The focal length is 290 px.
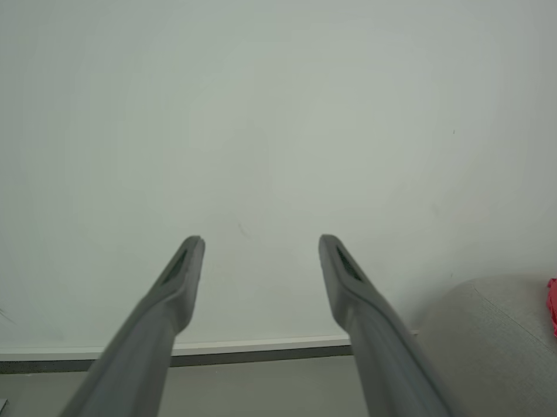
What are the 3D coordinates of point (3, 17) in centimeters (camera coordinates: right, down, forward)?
(-37.9, -26.7, 35.5)

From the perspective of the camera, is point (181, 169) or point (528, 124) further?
point (528, 124)

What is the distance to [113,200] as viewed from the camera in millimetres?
481

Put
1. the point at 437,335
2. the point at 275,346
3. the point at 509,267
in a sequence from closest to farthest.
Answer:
the point at 437,335
the point at 275,346
the point at 509,267

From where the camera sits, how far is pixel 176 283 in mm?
77

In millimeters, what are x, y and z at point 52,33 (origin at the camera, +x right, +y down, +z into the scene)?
(-320, -251, 377)

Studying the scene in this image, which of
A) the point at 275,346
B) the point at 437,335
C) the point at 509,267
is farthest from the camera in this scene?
the point at 509,267

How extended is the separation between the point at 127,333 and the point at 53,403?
720mm

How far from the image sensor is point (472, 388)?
514 millimetres

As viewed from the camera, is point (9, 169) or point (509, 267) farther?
point (509, 267)

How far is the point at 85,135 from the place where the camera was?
434 millimetres

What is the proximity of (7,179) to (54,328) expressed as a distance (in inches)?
12.74

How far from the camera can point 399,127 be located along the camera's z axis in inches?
22.32

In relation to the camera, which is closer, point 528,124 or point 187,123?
point 187,123

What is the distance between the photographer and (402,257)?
69.5 centimetres

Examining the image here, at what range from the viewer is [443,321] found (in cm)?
60.4

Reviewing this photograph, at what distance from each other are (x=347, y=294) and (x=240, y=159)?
45.5cm

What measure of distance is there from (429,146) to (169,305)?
639 millimetres

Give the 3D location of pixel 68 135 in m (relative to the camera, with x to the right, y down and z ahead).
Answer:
(-0.333, -0.116, 0.427)

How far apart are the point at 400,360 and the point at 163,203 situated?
0.504m

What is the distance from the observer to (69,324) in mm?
545

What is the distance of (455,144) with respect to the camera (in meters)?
0.612

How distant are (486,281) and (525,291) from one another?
2.53 inches
